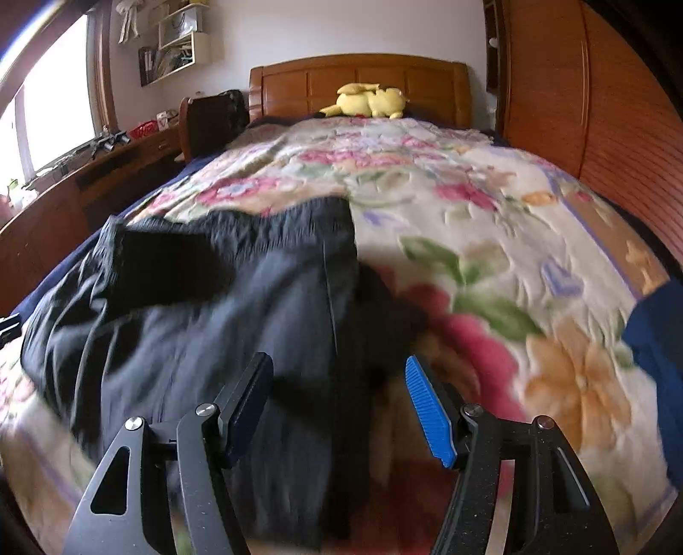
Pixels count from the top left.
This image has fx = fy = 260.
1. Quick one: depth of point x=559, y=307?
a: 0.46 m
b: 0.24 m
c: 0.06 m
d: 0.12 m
b
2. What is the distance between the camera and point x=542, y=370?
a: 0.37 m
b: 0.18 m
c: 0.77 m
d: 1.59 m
b
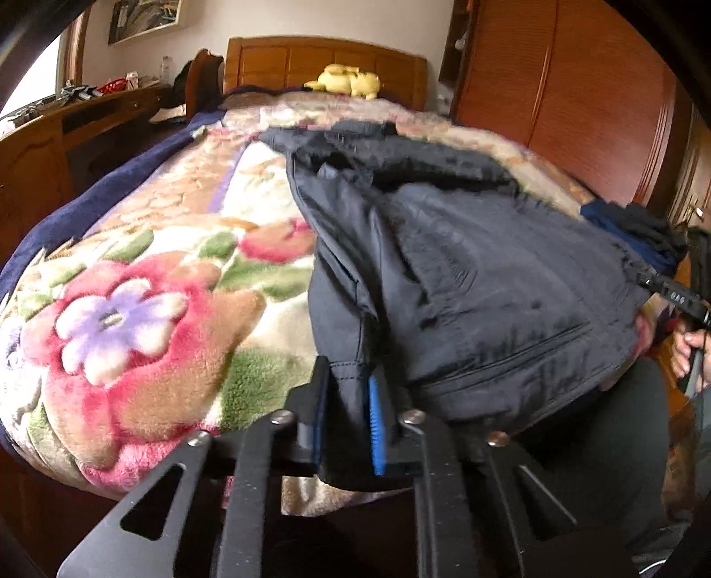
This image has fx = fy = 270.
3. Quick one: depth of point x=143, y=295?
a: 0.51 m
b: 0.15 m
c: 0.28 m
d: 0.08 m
b
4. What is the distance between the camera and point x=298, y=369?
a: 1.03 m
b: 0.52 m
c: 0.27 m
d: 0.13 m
d
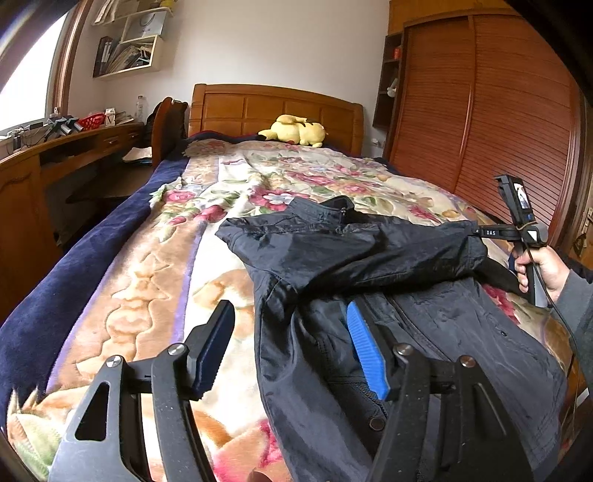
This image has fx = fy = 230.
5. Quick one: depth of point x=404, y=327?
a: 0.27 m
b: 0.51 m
a
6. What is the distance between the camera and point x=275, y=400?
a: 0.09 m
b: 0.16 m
b
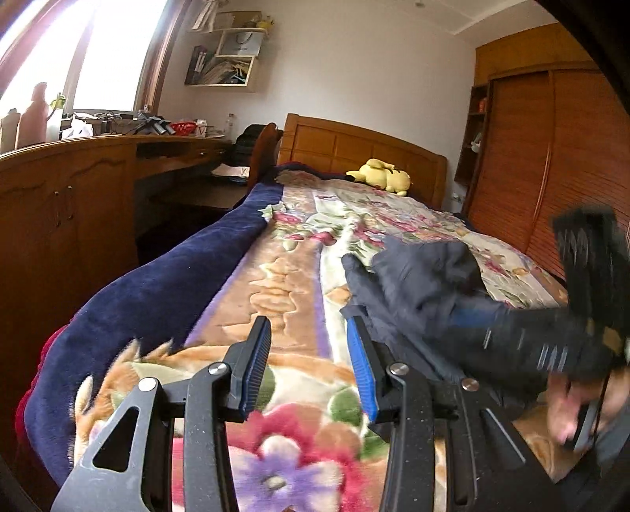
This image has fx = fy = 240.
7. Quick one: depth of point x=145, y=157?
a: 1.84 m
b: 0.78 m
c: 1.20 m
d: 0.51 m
b
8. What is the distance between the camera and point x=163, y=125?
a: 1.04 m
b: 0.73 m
a
